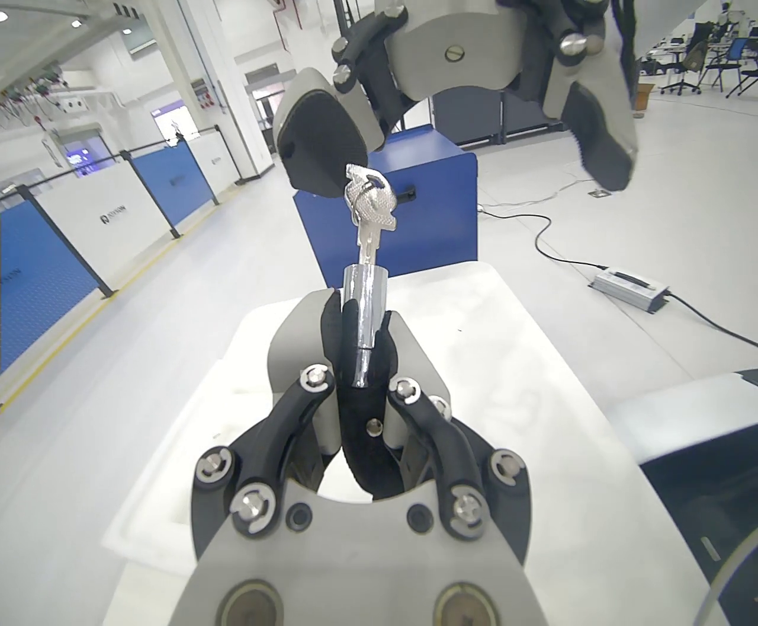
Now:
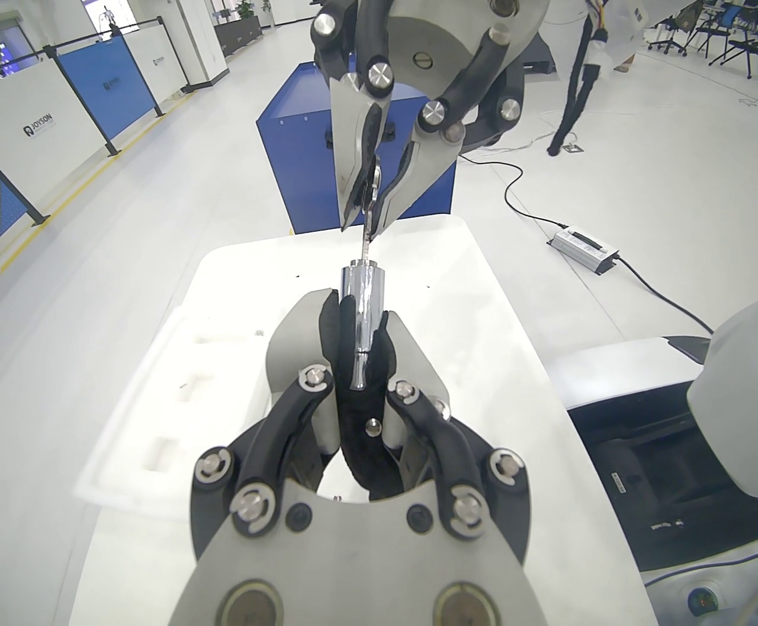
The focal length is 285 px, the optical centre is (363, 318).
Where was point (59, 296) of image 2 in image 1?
[119, 360]
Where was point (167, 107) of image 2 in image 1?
[223, 197]
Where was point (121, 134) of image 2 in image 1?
[184, 221]
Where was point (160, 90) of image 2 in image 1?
[217, 184]
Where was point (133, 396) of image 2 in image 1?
[169, 446]
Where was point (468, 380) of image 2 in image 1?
[512, 426]
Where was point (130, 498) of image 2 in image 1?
[154, 551]
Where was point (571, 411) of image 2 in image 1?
[644, 465]
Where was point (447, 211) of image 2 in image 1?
[474, 258]
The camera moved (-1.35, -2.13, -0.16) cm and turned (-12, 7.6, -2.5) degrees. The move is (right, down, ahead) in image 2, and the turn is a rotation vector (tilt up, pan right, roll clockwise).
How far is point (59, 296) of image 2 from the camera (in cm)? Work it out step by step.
Same point in image 1: (119, 360)
Lens distortion: too large to triangulate
Estimated depth ~ 165.7 cm
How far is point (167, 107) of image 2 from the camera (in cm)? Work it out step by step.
Same point in image 1: (223, 197)
Lens distortion: too large to triangulate
Estimated depth ~ 440.9 cm
